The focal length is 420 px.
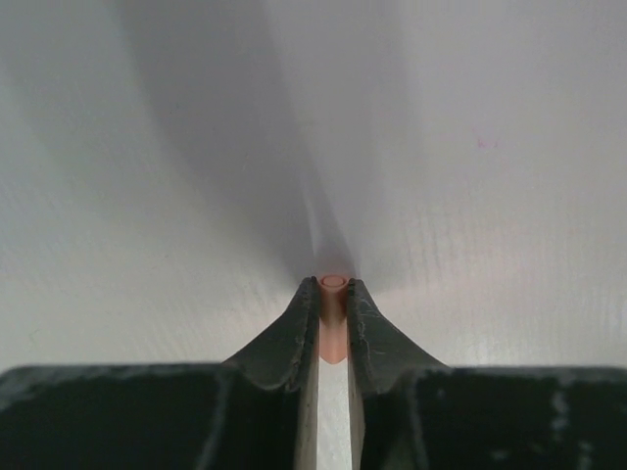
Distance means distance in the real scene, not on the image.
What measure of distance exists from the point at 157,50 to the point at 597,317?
0.176 meters

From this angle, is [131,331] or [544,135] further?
[131,331]

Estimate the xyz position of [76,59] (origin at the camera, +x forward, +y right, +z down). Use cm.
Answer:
(12.5, -6.8, -5.1)

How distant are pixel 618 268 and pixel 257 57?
5.62 inches

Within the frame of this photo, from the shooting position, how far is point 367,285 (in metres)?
0.149

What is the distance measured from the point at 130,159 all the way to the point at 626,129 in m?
0.157

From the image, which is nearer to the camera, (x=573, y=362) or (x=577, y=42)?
(x=577, y=42)

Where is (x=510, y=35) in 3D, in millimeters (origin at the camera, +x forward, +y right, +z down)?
(118, 57, -58)

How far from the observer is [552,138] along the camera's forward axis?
128mm

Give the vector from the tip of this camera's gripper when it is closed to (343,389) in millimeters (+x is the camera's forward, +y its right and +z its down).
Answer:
(17, 4, 43)

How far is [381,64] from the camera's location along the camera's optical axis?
12.2 cm

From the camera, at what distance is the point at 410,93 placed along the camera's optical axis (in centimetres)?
12.5

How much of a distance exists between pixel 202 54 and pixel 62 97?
0.044 metres

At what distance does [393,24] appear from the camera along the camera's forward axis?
0.388 feet

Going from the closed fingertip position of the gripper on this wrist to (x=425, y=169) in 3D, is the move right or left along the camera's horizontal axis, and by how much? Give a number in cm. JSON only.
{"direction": "right", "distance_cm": 2.8}

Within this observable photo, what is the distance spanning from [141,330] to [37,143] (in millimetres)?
72

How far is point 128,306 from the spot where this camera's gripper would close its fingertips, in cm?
7.5

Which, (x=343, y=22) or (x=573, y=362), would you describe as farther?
(x=573, y=362)

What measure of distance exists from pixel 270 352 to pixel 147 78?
90 mm

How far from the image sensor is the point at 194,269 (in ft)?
0.489

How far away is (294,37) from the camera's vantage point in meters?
0.120

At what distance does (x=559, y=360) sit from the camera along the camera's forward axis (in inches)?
6.27

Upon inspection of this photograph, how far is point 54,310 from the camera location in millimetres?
157

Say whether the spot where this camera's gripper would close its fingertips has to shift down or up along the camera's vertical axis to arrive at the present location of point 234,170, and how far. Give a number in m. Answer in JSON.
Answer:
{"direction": "up", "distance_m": 0.039}

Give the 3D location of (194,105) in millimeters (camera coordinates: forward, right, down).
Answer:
(128, -36, -39)
